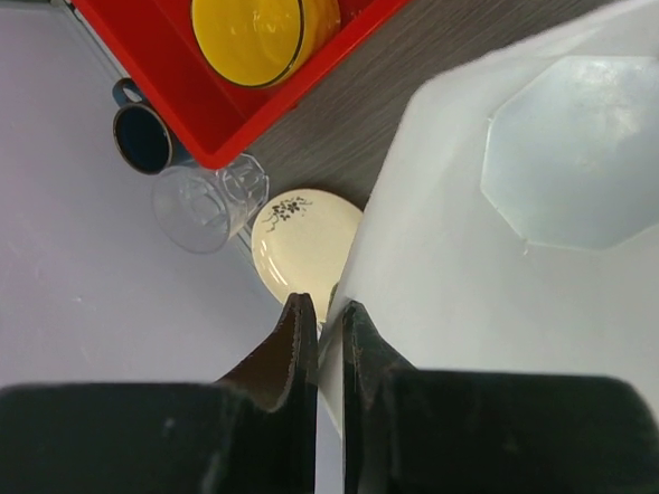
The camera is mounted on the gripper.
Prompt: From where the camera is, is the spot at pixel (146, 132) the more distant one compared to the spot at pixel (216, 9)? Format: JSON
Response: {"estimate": true}

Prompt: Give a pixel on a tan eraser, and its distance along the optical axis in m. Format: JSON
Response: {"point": null, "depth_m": null}

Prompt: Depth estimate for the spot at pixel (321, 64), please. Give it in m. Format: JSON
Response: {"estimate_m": 0.305}

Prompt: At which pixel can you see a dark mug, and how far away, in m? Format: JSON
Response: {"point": [142, 138], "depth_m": 0.401}

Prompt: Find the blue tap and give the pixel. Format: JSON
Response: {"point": null}

